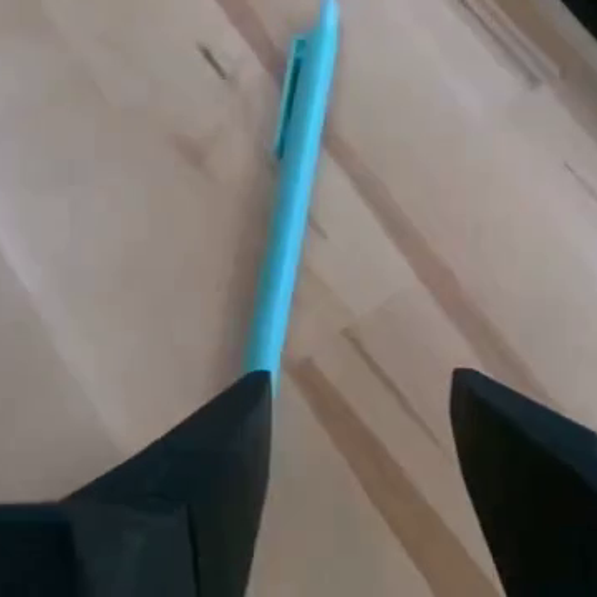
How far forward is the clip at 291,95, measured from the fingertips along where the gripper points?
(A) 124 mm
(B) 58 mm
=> B
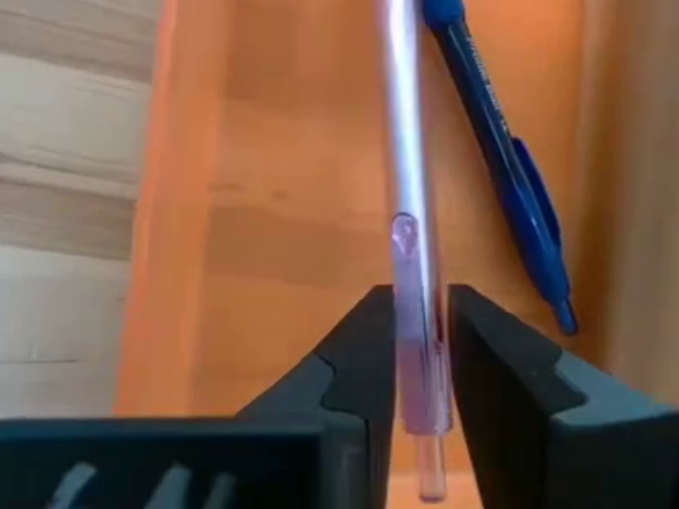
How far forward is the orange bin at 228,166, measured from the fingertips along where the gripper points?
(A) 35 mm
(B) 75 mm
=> A
